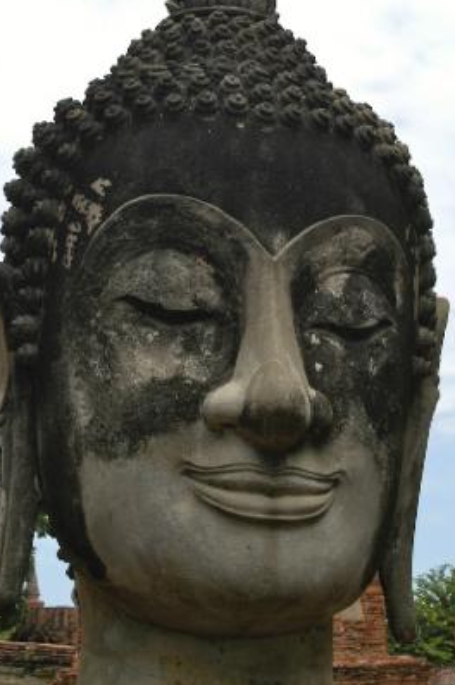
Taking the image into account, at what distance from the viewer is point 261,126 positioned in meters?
3.80

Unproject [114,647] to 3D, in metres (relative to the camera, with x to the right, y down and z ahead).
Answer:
(-0.33, 0.89, 3.84)

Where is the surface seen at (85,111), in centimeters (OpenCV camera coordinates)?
(-43, -70, 393)

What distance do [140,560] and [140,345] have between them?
23.1 inches

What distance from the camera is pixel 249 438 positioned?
350cm

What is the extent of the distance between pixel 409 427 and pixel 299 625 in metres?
0.80

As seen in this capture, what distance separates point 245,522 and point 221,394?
354 mm

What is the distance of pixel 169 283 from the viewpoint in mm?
3601

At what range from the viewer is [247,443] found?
3.52 meters

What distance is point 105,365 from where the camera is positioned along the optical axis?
363 centimetres

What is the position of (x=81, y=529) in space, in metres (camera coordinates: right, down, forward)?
(-0.41, 0.53, 3.72)

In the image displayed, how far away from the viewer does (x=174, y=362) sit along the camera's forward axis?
11.7ft

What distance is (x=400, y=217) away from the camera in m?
4.03

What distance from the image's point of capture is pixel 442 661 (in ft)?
126

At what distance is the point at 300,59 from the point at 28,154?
3.04ft

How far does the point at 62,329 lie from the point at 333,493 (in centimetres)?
90

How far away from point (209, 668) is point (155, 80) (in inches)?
67.9

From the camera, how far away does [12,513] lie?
3.95 m
